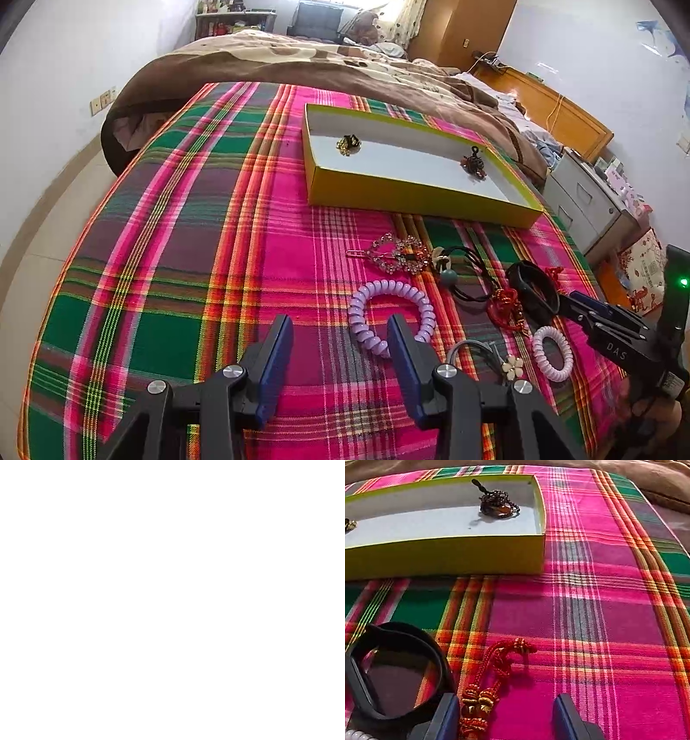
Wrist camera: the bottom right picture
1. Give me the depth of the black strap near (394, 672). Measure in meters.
~0.136 meters
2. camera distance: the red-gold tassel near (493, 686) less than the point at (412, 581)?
Yes
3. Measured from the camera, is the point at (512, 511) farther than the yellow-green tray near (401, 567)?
Yes
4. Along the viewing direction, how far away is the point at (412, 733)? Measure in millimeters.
~82 millimeters
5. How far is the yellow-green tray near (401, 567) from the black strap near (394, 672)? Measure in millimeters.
~87 millimeters
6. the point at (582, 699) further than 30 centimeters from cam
No
